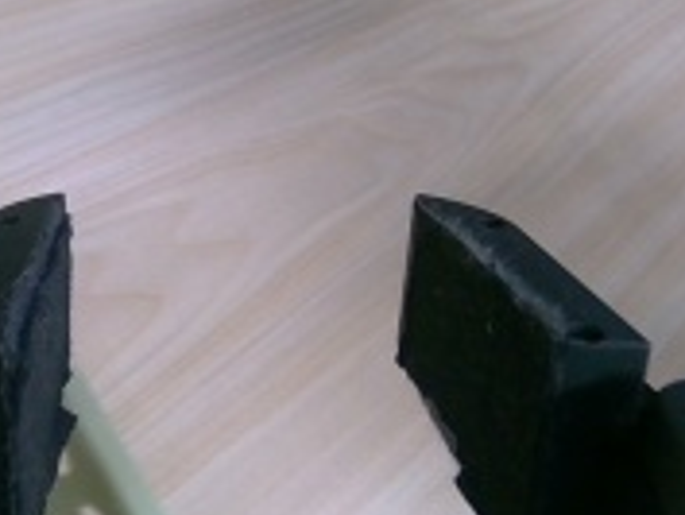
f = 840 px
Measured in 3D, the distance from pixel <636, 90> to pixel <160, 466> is 33.6 cm.
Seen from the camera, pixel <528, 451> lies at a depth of 7.9 cm.
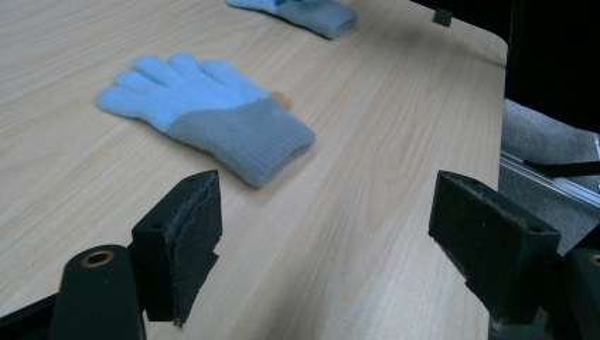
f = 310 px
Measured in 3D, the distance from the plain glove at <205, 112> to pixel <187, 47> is 9.5 cm.
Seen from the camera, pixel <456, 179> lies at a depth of 8.7 cm.
